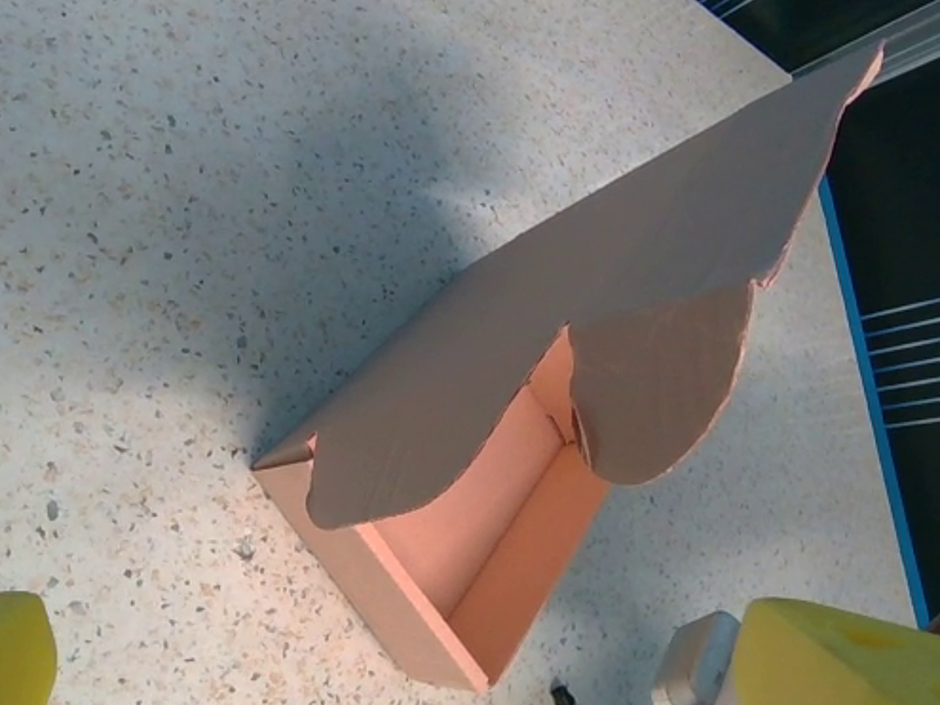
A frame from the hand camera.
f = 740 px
alignment offset from the gripper's centerline to the pen ... Right by 77 millimetres; down by 209 millimetres
the paper box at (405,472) forward distance from tips along the tool axis ... 74 millimetres
the pen approach depth from the jaw tips ... 154 millimetres
